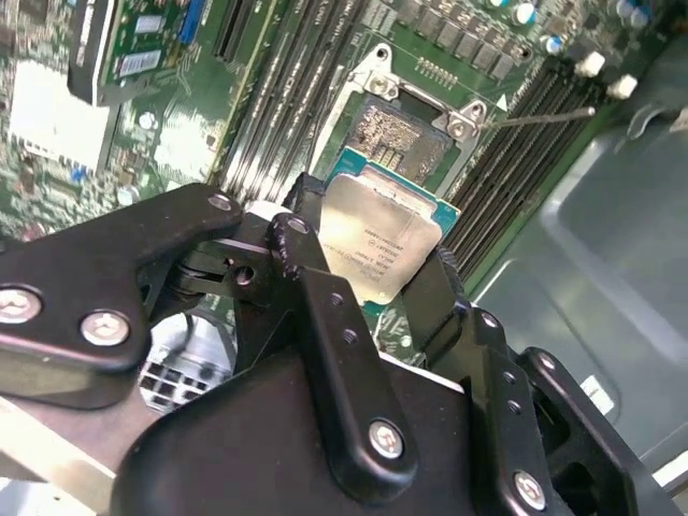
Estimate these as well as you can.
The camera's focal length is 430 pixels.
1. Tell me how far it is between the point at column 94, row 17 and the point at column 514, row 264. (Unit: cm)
Approximately 22.7 cm.
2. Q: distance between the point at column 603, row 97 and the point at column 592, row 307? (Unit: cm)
Approximately 10.7 cm.
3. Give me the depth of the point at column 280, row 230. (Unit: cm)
Approximately 10.9 cm.
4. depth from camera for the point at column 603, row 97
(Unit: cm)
Approximately 20.9 cm.
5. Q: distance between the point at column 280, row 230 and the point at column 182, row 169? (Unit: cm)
Approximately 15.1 cm.
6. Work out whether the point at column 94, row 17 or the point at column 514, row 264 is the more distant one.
The point at column 514, row 264.
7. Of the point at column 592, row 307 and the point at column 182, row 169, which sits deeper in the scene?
The point at column 182, row 169.
